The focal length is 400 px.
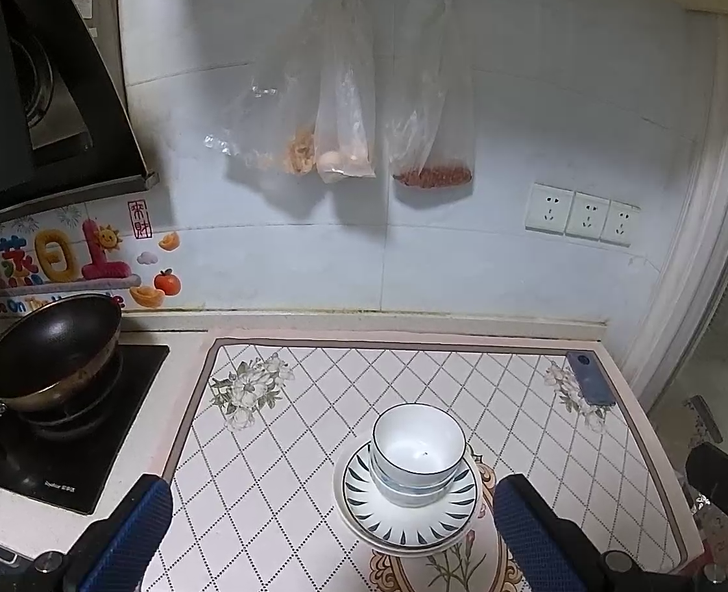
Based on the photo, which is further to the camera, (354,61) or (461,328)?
(461,328)

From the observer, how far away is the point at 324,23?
0.48 m

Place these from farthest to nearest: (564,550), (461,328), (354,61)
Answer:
(461,328) → (354,61) → (564,550)

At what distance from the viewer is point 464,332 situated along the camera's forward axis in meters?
0.83

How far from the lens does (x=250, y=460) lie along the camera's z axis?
54.1 cm

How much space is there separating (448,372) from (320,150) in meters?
0.45

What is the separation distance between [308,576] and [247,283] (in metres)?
0.56

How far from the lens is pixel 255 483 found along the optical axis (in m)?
0.51

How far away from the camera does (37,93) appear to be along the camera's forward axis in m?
0.41

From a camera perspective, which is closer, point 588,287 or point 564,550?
point 564,550

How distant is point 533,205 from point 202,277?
65.6 cm

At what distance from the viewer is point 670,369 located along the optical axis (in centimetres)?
68.0

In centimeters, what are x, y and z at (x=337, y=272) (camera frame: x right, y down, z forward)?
(-5.0, -4.5, 76.7)

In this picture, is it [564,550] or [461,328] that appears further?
[461,328]

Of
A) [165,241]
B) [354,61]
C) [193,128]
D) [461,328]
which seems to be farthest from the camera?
[461,328]

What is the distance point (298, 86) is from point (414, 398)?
0.53m

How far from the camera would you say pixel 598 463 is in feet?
1.80

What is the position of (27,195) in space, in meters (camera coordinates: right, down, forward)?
(-0.613, -0.223, 0.533)

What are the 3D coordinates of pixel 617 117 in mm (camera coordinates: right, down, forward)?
(470, -350, 580)

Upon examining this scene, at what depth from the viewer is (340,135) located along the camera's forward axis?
0.54 meters

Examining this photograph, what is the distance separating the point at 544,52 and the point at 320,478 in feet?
2.53

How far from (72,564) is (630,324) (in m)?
1.03

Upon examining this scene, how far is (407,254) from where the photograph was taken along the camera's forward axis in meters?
0.75
